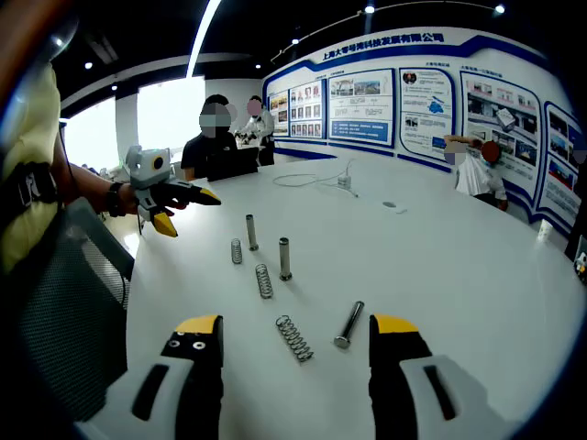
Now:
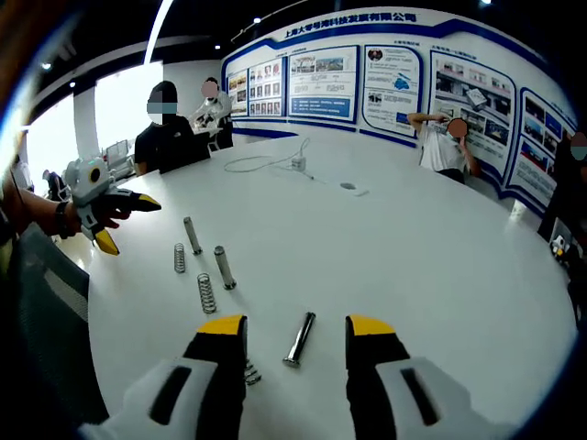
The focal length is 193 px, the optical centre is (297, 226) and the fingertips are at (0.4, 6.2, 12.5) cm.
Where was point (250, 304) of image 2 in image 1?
[305, 293]
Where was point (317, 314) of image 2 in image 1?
[365, 303]
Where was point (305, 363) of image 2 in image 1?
[352, 344]
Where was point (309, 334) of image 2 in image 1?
[357, 320]
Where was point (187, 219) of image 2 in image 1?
[249, 216]
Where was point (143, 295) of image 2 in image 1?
[196, 280]
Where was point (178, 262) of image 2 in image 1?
[235, 255]
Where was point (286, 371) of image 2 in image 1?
[334, 351]
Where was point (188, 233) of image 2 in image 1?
[248, 229]
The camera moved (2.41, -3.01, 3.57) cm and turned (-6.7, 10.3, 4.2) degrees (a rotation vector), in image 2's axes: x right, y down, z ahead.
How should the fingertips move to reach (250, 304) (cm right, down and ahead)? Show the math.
In image 1: (305, 293)
Lens distortion: too large to triangulate
Depth ≈ 19.3 cm
Right of the camera ≈ -5.0 cm
Down from the camera ≈ 8.6 cm
Offset = (right, down, depth) - fingertips = (-5.0, 8.6, 19.3) - (0.4, 6.2, 12.5) = (-5.4, 2.4, 6.8) cm
Between the fingers? no
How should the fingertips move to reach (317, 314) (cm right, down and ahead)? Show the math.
In image 1: (365, 303)
Lens distortion: small
Corrected for the turn = (365, 303) rotated by (6.7, -10.3, -4.2) degrees = (330, 272)
Parallax in y = 272 - 314 = -42 px
Pixels from centre = 272 - 226 = 46 px
Depth = (focal length * move down - pixels from centre * move ahead) / parallax = (193 * (-3.01) - 46 * 3.57) / (-42) = (-580.93 - 164.22) / (-42) = -745.15 / (-42) = 17.7 cm
Right of the camera ≈ 2.1 cm
Down from the camera ≈ 8.8 cm
Offset = (right, down, depth) - fingertips = (2.1, 8.8, 17.7) - (0.4, 6.2, 12.5) = (1.7, 2.6, 5.2) cm
Between the fingers? no
